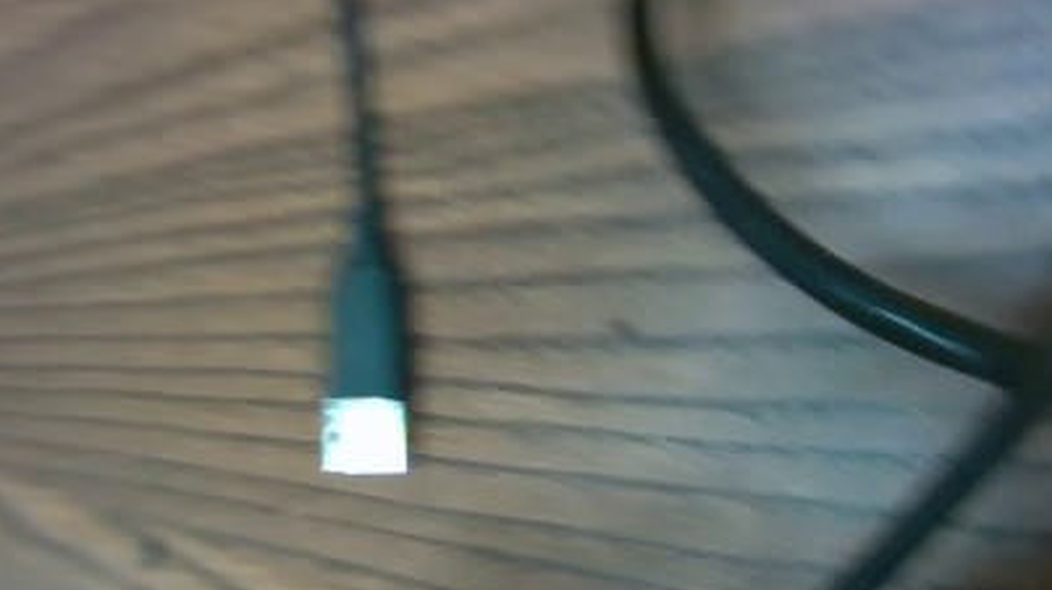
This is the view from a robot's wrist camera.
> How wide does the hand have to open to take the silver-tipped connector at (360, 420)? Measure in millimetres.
About 15 mm.
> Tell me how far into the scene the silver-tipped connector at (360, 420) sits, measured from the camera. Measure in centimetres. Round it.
Close to 15 cm.
